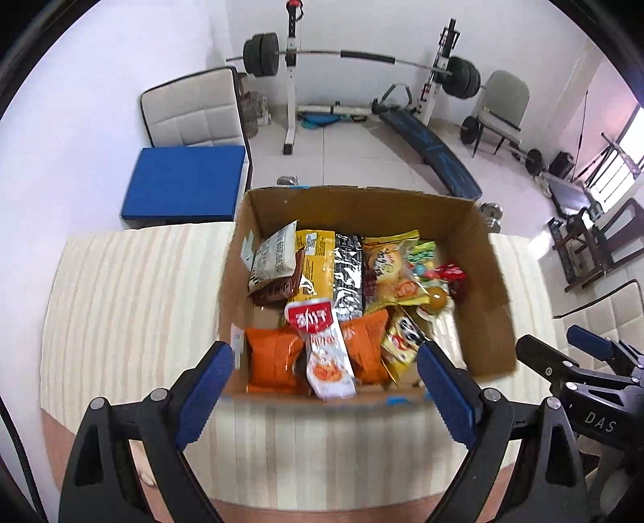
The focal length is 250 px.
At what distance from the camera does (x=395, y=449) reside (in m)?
0.27

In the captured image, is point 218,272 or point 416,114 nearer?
point 218,272

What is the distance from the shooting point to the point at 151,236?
1.314ft

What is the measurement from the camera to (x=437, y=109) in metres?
1.65

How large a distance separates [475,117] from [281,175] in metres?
1.83

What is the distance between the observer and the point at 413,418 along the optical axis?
0.29 meters

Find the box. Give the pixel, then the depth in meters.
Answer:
(362, 200), 0.322 meters

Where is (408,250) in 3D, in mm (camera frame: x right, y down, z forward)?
(117, -31, 325)

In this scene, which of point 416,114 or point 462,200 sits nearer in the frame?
point 462,200

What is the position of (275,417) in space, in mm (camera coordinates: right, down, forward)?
(-64, 195, 288)

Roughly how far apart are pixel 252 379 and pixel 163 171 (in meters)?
0.80

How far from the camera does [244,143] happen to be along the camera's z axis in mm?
822

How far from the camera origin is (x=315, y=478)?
9.85 inches

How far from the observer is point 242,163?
0.78 m

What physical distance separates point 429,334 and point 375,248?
5.51 inches

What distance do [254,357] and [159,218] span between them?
2.270 feet

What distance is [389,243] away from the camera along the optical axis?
32.9 centimetres

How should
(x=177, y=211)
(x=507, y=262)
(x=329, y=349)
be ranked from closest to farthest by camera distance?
1. (x=329, y=349)
2. (x=507, y=262)
3. (x=177, y=211)
